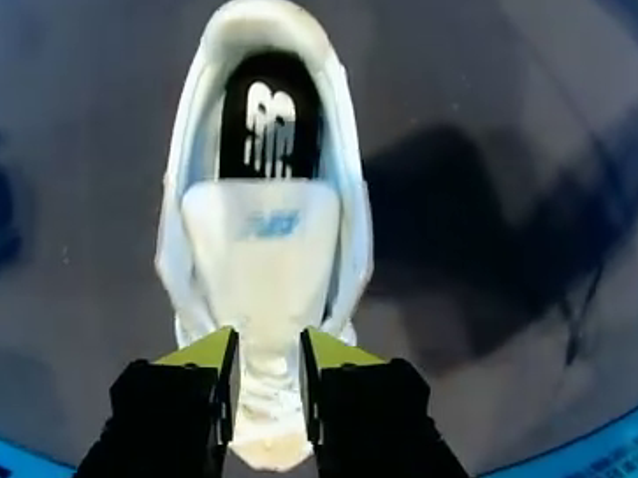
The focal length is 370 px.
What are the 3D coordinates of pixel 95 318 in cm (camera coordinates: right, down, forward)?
(-17.8, 7.2, 26.0)

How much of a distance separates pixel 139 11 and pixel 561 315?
43.7 centimetres

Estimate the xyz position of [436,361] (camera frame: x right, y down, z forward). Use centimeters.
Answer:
(9.4, 9.8, 27.5)

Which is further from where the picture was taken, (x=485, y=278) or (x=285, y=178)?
(x=485, y=278)

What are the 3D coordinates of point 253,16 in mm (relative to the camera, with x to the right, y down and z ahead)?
(-24, -88, 128)

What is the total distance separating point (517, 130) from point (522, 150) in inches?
0.61

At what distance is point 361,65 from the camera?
24.0 centimetres

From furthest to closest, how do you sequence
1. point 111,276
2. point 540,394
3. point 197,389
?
1. point 540,394
2. point 111,276
3. point 197,389

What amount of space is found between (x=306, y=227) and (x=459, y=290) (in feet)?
0.546

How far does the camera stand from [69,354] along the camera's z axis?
0.265m

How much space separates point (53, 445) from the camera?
282 mm

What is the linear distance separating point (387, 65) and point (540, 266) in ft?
0.657

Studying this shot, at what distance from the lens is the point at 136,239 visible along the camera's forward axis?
0.826 feet

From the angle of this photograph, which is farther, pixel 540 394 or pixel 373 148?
pixel 540 394

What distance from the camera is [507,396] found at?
0.285m

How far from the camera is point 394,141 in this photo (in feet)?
0.816

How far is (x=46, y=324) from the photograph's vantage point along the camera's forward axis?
0.260m

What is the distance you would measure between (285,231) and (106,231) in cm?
17.7

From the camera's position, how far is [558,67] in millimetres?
244

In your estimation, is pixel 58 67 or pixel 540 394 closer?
pixel 58 67

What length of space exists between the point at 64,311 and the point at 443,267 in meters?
0.308

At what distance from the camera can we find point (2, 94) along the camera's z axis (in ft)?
0.744

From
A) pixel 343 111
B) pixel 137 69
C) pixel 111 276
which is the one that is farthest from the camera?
pixel 111 276
